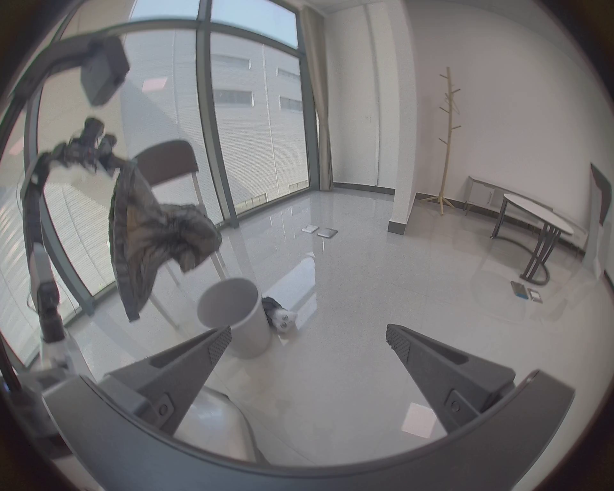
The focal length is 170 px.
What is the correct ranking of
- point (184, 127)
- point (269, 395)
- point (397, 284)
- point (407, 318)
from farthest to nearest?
point (184, 127) > point (397, 284) > point (407, 318) > point (269, 395)

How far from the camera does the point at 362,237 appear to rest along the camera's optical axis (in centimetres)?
120.0

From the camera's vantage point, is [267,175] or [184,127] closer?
[184,127]

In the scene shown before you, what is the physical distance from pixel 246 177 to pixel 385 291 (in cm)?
167.7

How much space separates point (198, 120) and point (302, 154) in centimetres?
148.5

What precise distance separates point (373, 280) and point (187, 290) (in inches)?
41.87

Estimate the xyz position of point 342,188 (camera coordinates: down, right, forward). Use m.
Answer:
(-0.926, 0.579, 2.562)

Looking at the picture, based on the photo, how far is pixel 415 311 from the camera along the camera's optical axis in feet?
2.045

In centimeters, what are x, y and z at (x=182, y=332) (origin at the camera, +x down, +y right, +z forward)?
(40.4, -58.2, 60.0)

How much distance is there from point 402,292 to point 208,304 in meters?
0.848

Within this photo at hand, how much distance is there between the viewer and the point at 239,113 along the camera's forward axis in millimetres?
1339

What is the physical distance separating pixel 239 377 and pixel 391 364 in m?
0.534

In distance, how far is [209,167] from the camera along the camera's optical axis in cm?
129.8

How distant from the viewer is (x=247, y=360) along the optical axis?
51.9cm

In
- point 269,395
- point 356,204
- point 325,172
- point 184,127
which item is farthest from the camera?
point 325,172

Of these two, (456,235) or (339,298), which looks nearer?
(339,298)

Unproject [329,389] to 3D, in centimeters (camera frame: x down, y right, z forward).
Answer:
(46.0, 7.0, 42.1)

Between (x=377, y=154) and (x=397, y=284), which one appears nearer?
(x=397, y=284)

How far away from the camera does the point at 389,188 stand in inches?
85.11

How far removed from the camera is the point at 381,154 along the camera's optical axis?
6.574 feet

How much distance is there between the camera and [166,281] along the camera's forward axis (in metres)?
0.900

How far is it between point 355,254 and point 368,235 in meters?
0.288

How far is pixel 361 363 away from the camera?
482 millimetres
